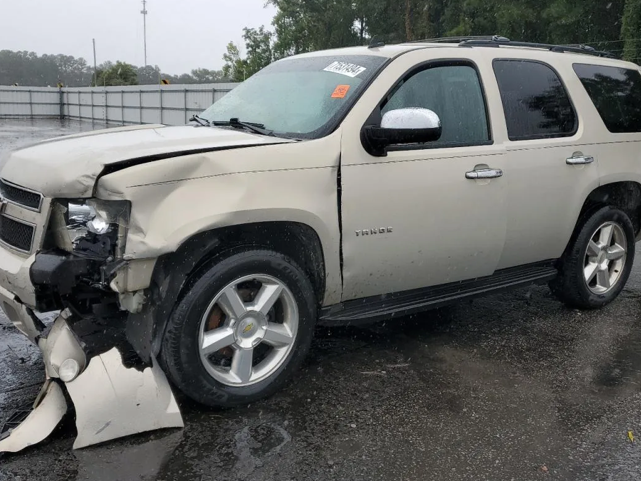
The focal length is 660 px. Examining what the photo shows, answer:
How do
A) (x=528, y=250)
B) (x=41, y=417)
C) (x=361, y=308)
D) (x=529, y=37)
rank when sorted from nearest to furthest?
1. (x=41, y=417)
2. (x=361, y=308)
3. (x=528, y=250)
4. (x=529, y=37)

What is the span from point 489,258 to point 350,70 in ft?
5.02

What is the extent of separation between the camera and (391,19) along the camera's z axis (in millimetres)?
52676

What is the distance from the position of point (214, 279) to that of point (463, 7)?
43454 mm

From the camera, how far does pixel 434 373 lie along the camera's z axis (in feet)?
13.2

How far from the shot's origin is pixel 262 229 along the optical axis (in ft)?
11.4

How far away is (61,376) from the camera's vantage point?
10.2 feet

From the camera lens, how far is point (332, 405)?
358 centimetres

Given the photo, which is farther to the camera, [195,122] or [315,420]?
[195,122]

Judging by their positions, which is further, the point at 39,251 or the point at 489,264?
the point at 489,264

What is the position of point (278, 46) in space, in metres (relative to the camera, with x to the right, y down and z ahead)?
(-4.27, -19.67, 66.67)

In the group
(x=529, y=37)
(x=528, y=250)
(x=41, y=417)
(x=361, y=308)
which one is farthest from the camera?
(x=529, y=37)

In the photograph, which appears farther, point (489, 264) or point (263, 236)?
point (489, 264)

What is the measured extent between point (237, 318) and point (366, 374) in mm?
1027

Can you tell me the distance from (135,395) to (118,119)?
112 ft

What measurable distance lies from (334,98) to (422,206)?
82 cm

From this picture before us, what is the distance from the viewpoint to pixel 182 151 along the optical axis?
126 inches

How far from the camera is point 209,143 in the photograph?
340cm

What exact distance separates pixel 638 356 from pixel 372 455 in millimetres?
2307

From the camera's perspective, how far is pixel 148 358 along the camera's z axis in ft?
10.6

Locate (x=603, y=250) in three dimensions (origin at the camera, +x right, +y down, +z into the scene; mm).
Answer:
(2251, 76, 5207)

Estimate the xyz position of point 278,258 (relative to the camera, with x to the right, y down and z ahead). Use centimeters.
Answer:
(-22, 9, 343)

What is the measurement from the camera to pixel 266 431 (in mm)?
3282
